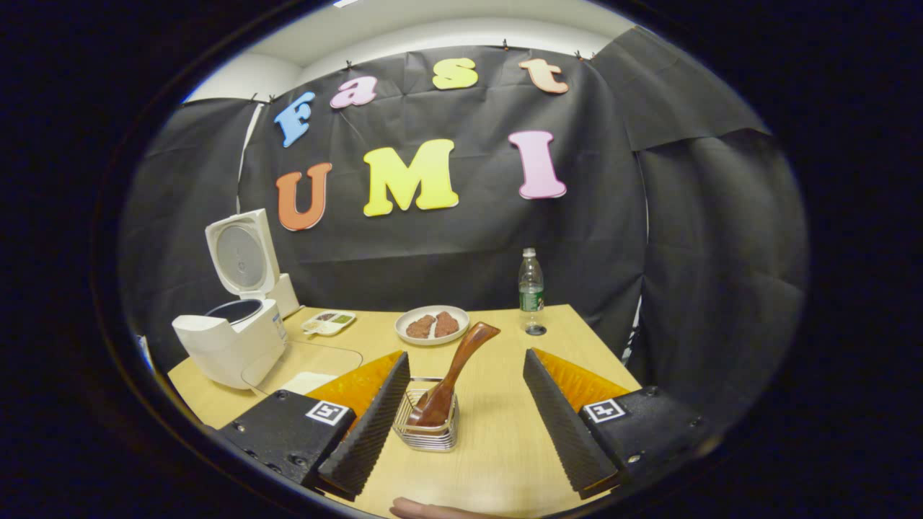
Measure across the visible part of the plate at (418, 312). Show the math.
Real span ≈ 19.9 cm
Edge pixels: (395, 330), (469, 320)
Span in the image = √((469 - 395)² + (330 - 320)²) = 75 px
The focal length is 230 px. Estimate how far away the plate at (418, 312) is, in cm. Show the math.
Depth = focal length · real span / span in the image = 230 · 19.9 / 75 = 61.0 cm
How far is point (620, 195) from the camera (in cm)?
66.0
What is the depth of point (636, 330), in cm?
74.7
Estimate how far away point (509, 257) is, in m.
0.757
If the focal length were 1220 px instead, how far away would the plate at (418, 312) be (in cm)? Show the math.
Depth = focal length · real span / span in the image = 1220 · 19.9 / 75 = 323.7 cm
